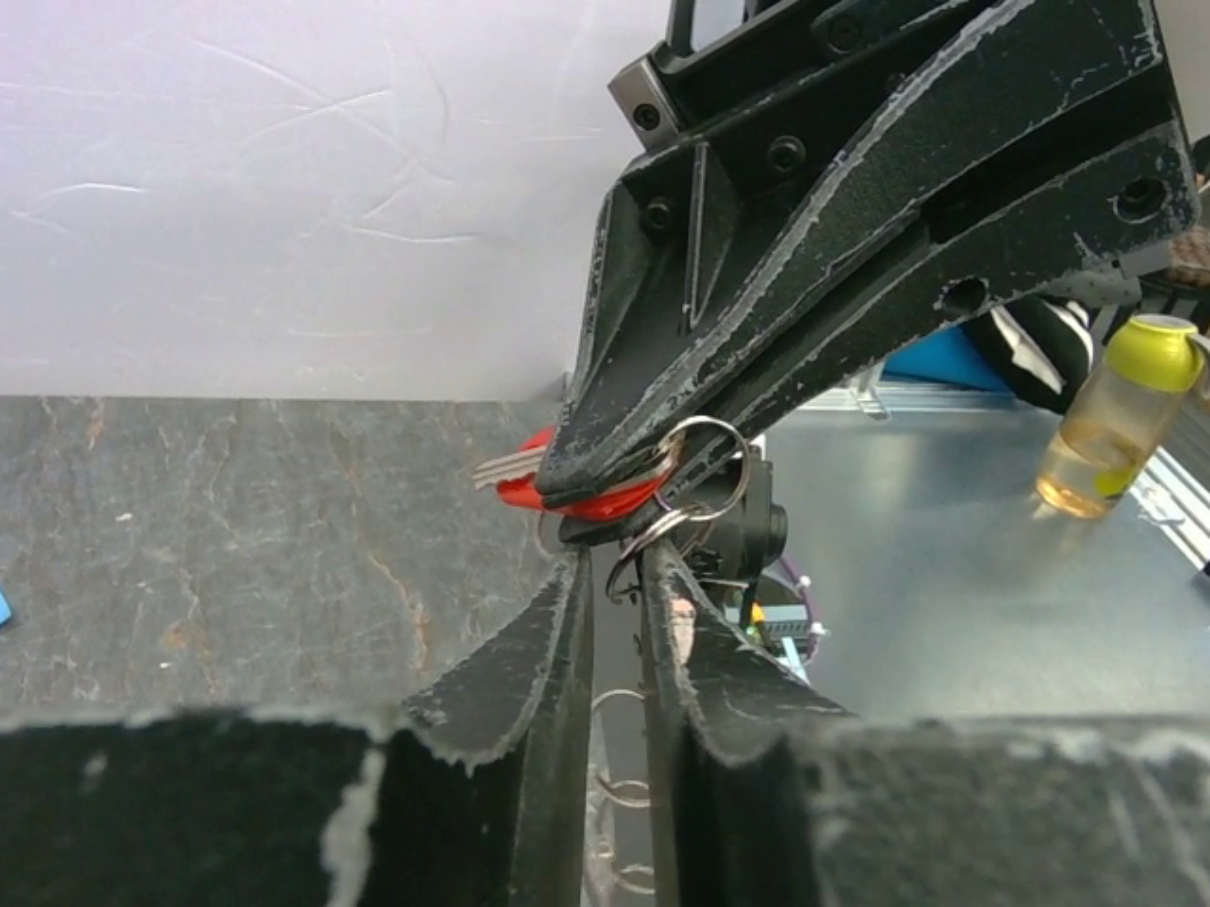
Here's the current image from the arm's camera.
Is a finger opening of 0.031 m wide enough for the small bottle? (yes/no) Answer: no
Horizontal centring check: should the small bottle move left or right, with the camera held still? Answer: left
